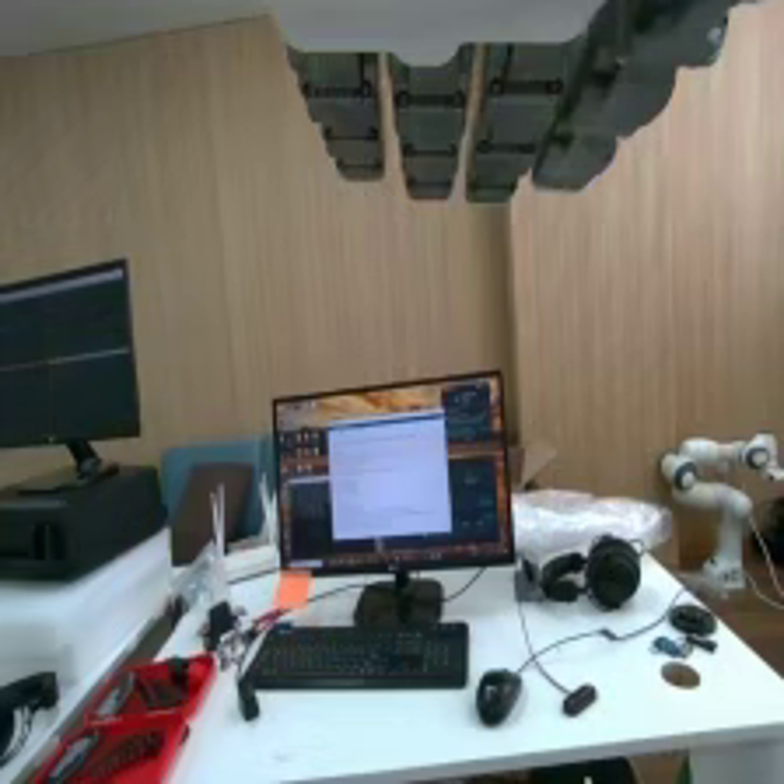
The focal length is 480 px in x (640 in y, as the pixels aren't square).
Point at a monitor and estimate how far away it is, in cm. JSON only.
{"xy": [400, 481], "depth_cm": 107.0}
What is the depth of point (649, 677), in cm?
80.9
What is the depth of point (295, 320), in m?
2.64
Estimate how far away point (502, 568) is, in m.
1.20
